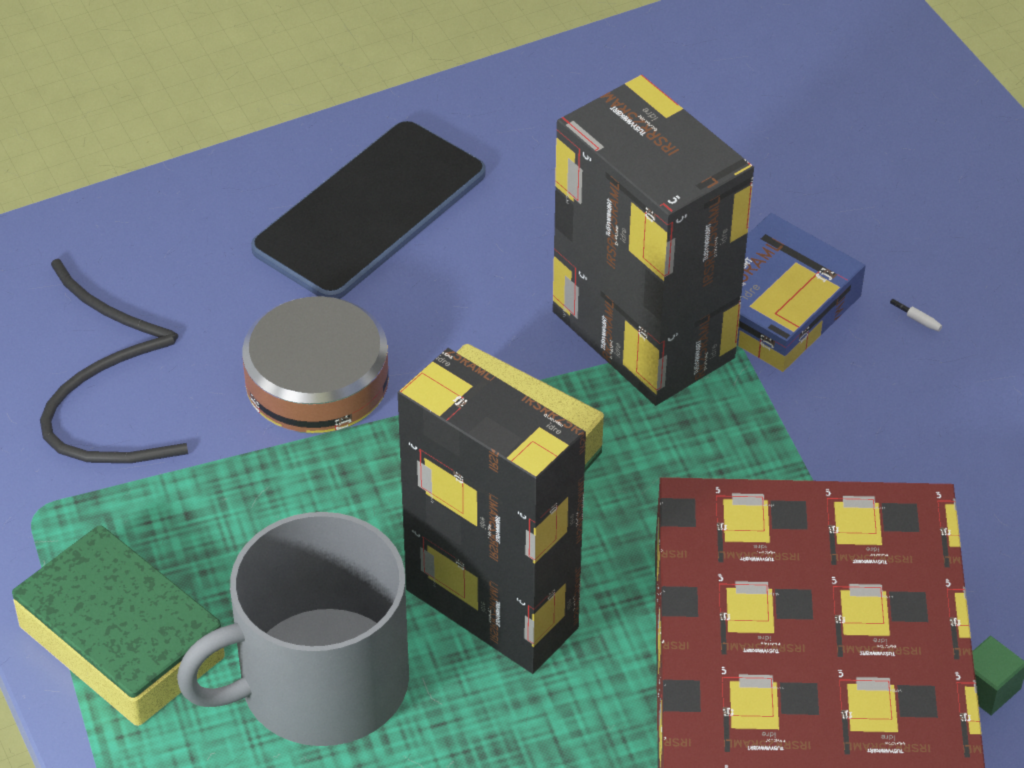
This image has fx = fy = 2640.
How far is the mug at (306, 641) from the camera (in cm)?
141.3
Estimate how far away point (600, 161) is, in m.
1.476
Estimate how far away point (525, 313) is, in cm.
161.3
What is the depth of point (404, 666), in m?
1.406
